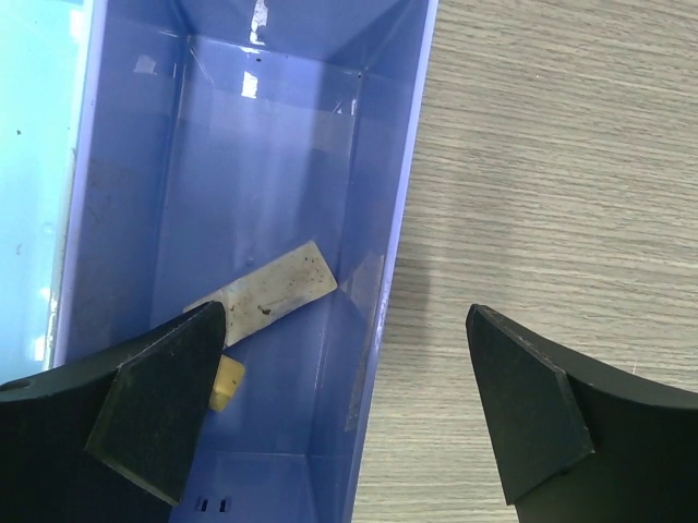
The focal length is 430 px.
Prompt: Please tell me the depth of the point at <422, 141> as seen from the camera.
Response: The point at <422, 141> sits about 17.7 centimetres away.

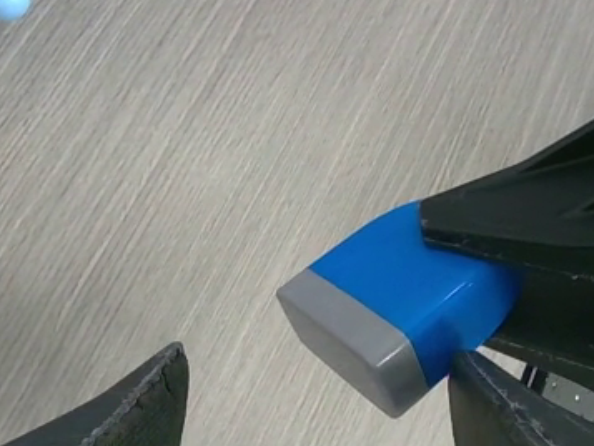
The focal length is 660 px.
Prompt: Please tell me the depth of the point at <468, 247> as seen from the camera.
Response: The point at <468, 247> sits about 14.6 centimetres away.

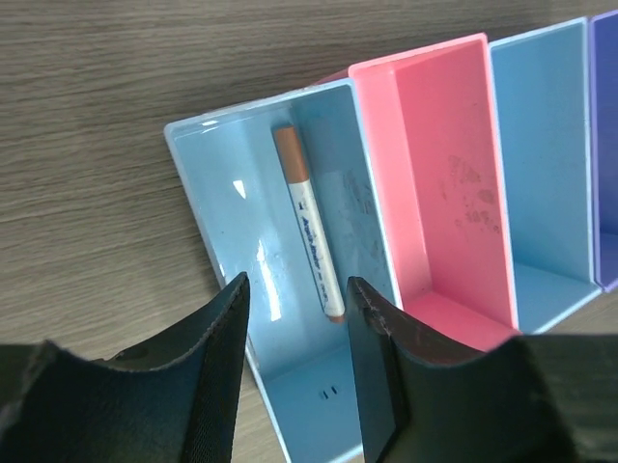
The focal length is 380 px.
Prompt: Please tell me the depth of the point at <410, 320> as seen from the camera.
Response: The point at <410, 320> sits about 9.6 centimetres away.

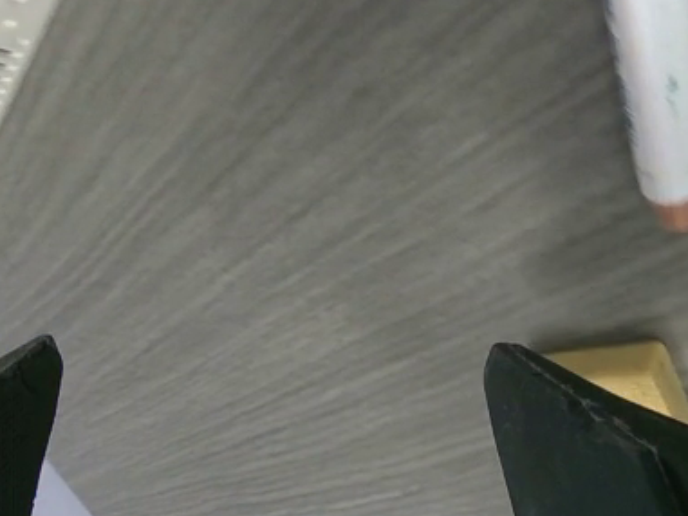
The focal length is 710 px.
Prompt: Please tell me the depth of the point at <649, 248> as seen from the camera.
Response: The point at <649, 248> sits about 14.8 centimetres away.

